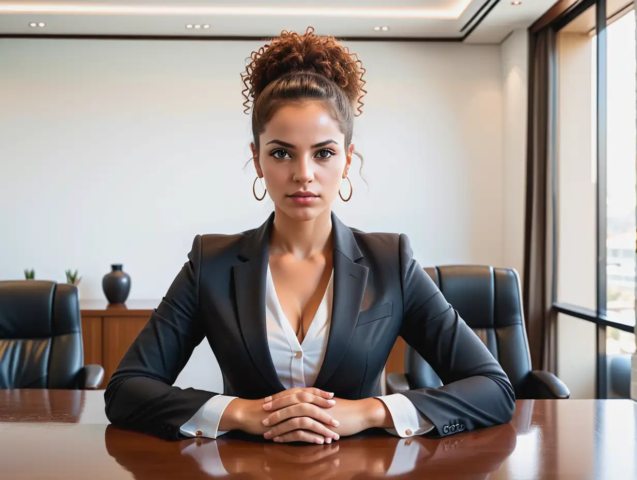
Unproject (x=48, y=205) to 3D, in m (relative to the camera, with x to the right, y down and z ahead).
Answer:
(-2.19, -0.28, 4.86)

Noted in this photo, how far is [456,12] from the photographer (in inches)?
183

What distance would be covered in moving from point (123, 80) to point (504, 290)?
3633 mm

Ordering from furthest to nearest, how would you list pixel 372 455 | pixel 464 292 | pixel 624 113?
pixel 624 113 > pixel 464 292 > pixel 372 455

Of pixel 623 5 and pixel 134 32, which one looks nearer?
pixel 623 5

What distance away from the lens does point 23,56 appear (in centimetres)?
486

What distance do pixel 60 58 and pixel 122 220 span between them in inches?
55.3

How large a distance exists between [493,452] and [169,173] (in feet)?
13.8

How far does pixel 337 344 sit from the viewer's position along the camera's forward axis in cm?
141

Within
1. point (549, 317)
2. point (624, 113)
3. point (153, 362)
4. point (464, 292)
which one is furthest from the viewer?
point (549, 317)

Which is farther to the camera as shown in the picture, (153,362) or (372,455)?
(153,362)

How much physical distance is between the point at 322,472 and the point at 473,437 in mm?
380

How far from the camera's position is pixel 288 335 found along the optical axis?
145cm

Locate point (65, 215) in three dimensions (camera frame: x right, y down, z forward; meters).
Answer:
(-2.05, -0.20, 4.87)

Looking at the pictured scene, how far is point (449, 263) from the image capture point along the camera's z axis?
507 cm

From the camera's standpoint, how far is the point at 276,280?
1.54m

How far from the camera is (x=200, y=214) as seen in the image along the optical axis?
194 inches

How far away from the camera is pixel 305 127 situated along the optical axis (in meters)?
1.40

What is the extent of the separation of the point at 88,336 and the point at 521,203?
3.34m

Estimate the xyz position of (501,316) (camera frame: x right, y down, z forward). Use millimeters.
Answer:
(811, 341, 2658)

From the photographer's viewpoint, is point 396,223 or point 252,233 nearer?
point 252,233

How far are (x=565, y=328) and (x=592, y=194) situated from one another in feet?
3.17

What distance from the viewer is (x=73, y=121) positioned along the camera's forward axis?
4.88 meters
